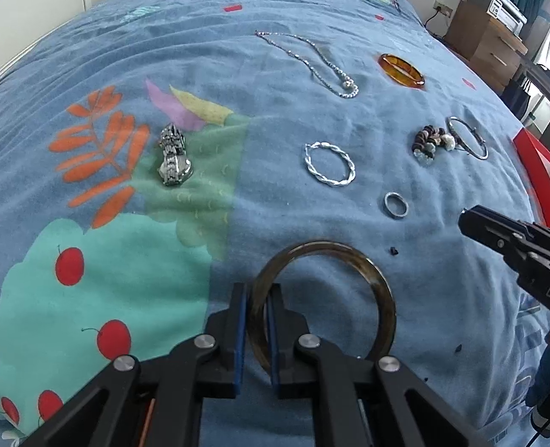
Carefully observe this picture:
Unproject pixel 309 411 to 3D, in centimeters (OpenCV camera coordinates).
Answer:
(1.8, 8.9, 10.0)

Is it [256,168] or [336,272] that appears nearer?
[336,272]

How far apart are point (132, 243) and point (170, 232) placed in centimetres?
2.3

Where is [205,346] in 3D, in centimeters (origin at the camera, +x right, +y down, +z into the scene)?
(-2.1, 3.9, 7.3)

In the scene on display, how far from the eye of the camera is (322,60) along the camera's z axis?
0.26 m

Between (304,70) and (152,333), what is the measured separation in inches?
10.36

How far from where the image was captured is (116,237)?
0.424 ft

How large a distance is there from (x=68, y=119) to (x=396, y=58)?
427mm

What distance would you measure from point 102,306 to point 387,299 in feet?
0.48

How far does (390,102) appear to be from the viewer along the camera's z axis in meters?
0.24

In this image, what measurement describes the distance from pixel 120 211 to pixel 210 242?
61 mm

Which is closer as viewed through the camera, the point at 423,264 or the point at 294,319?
the point at 294,319

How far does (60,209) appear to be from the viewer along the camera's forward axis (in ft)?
0.42

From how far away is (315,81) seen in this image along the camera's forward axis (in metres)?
0.23

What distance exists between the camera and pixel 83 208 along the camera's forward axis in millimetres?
134

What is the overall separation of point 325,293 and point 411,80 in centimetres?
31.7

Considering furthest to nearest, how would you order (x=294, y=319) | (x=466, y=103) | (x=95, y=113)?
(x=466, y=103) > (x=95, y=113) > (x=294, y=319)

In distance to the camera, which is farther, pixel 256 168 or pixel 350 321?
pixel 256 168

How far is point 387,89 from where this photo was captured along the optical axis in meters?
0.25

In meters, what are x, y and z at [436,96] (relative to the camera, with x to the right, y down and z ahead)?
(0.231, -0.176, 0.284)

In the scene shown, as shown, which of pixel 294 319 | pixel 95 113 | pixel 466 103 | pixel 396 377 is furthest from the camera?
pixel 466 103

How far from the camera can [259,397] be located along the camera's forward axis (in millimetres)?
102

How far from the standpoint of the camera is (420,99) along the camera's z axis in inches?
10.14
